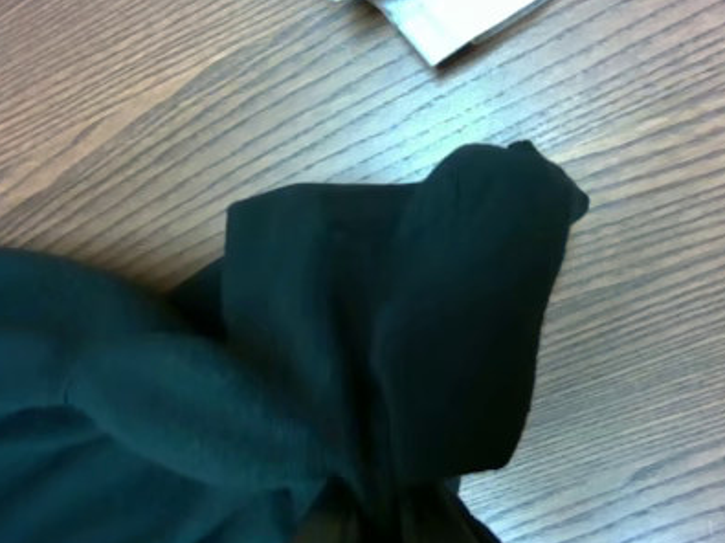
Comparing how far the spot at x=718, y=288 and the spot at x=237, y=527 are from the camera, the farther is the spot at x=237, y=527.
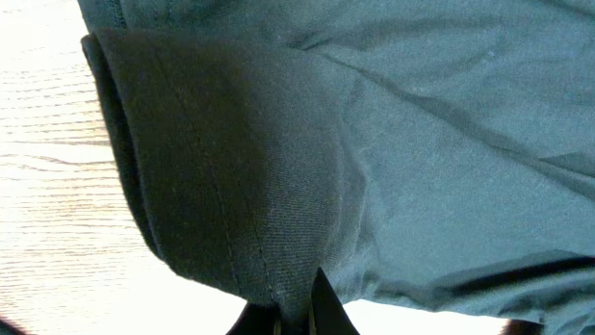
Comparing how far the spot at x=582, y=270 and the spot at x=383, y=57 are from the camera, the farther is the spot at x=582, y=270.
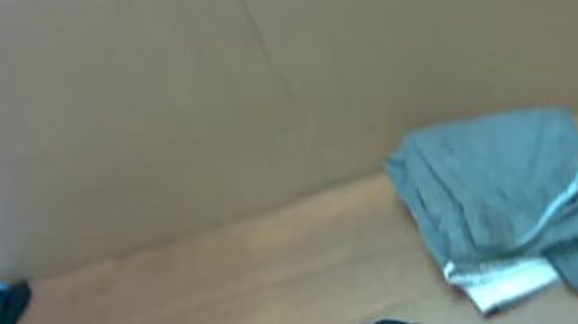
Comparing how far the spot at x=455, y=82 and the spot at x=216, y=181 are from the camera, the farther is the spot at x=216, y=181.
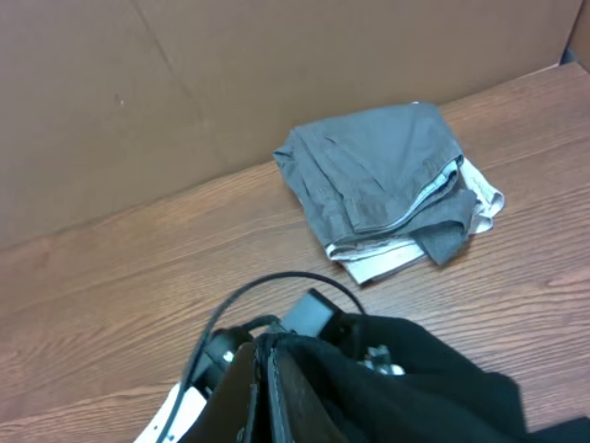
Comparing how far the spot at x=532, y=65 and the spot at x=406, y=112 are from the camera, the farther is the spot at x=532, y=65.
